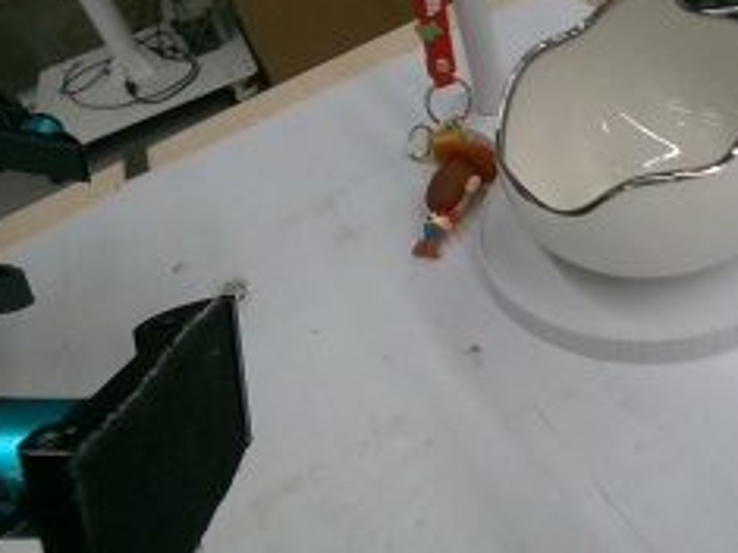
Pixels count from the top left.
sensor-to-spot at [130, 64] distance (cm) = 214.9
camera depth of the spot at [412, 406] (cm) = 30.4
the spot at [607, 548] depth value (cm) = 23.1
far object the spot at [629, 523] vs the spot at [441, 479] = spot at [441, 479]
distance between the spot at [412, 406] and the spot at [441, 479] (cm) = 4.0
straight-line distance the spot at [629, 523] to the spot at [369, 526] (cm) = 10.1
